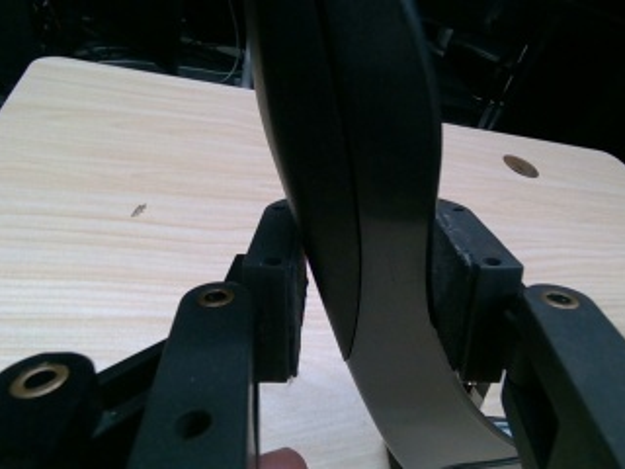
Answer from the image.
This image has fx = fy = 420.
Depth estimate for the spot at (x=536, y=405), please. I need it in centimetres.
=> 7.0 centimetres.
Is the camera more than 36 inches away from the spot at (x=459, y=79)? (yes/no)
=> Yes.
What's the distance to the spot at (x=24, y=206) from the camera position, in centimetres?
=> 28.1 centimetres.
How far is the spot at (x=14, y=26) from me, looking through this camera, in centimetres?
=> 122.7 centimetres.
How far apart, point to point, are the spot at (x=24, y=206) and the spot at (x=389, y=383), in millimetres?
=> 280 millimetres.
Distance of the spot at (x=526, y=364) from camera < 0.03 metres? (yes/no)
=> No.
